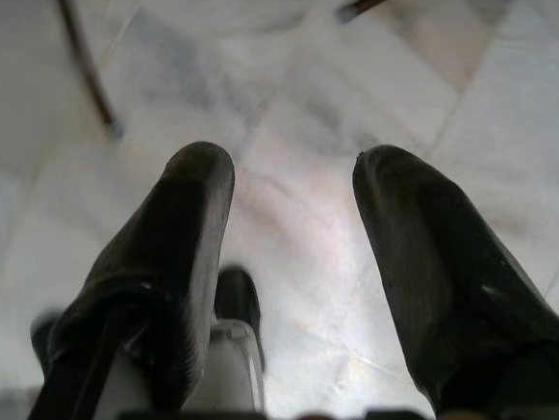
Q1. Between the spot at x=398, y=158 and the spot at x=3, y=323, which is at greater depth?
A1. The spot at x=3, y=323

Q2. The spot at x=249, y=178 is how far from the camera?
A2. 643mm

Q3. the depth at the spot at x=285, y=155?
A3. 649mm

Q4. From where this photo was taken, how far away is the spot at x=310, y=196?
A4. 649mm

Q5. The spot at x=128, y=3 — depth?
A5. 632mm

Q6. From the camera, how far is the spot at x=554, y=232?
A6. 691mm

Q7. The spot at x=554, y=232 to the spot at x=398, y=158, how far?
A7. 769mm

